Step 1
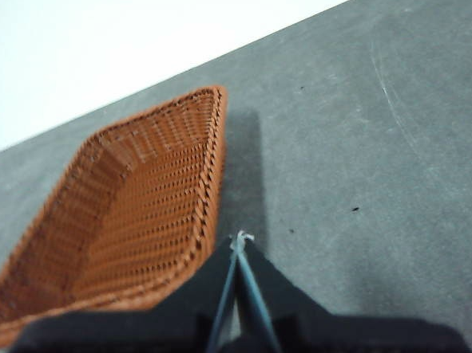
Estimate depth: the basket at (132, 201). 405 mm
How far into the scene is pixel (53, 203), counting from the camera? 360 mm
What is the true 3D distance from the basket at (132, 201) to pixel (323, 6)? 511 mm
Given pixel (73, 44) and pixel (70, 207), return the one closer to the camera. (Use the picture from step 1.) pixel (70, 207)
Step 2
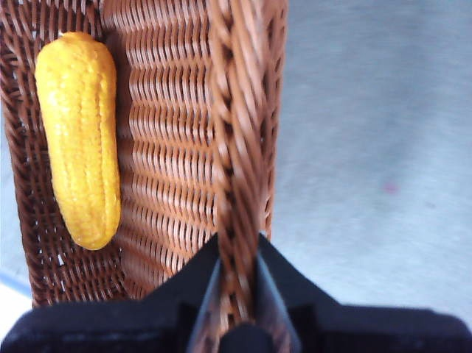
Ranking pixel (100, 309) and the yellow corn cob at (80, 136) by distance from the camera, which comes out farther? the yellow corn cob at (80, 136)
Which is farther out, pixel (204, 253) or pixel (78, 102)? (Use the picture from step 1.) pixel (78, 102)
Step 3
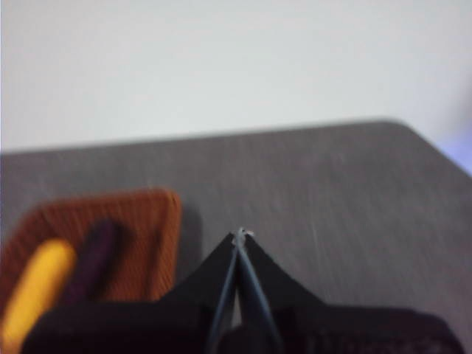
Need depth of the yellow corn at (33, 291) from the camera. 334 mm
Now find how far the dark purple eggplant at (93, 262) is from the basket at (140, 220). 93 mm
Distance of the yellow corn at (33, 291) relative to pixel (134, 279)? 101 mm
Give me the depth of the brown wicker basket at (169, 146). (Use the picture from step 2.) 194 mm
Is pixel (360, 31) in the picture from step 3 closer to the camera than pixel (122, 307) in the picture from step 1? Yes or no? no
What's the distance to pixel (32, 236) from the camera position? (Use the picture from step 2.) 228 mm
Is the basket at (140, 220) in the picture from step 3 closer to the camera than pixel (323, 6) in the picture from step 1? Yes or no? yes
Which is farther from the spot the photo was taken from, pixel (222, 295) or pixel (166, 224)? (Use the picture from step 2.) pixel (166, 224)
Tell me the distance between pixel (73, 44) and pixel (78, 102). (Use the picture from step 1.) 123 mm
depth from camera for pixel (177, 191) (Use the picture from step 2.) 194 mm
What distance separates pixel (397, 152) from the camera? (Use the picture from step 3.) 641 mm
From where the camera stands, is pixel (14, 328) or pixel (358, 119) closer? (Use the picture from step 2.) pixel (14, 328)
